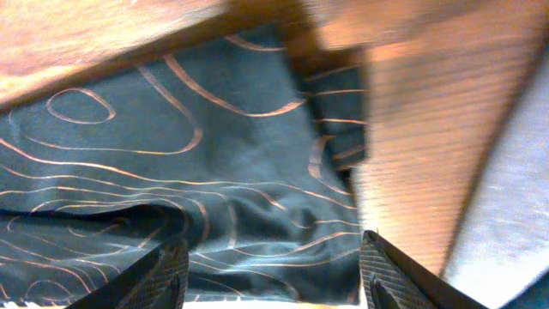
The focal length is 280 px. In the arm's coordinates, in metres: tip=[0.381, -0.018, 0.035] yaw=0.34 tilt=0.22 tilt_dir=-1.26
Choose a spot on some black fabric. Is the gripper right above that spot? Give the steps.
Black fabric: at (187, 136)
Where the gripper would land: (272, 189)
Gap right in the image: about -0.031 m
Gap up in the image: about 0.028 m
Image right, in the arm's axes = (cos(yaw), sin(yaw)) = (cos(0.34), sin(0.34)) = (0.943, 0.333)
Image up, in the arm's axes = (-sin(yaw), cos(yaw)) = (-0.333, 0.943)
Move = gap right * image right + gap up * image up = -0.031 * (0.943, 0.333) + 0.028 * (-0.333, 0.943) = (-0.039, 0.016) m
Goal = tip + move = (0.381, -0.018) + (-0.039, 0.016) = (0.342, -0.002) m
Length of the move = sqrt((-0.039)^2 + 0.016^2) = 0.042 m
Lined up (within 0.02 m)? 0.042 >= 0.02, so no
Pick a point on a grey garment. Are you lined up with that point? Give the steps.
Grey garment: at (498, 261)
Where the gripper would land: (272, 189)
Gap right in the image: about 0.119 m
Gap up in the image: about -0.047 m
Image right, in the arm's axes = (cos(yaw), sin(yaw)) = (cos(0.34), sin(0.34)) = (0.943, 0.333)
Image up, in the arm's axes = (-sin(yaw), cos(yaw)) = (-0.333, 0.943)
Move = gap right * image right + gap up * image up = 0.119 * (0.943, 0.333) + (-0.047) * (-0.333, 0.943) = (0.128, -0.005) m
Goal = tip + move = (0.381, -0.018) + (0.128, -0.005) = (0.509, -0.023) m
Length of the move = sqrt(0.128^2 + (-0.005)^2) = 0.128 m
Lined up (within 0.02 m)? 0.128 >= 0.02, so no
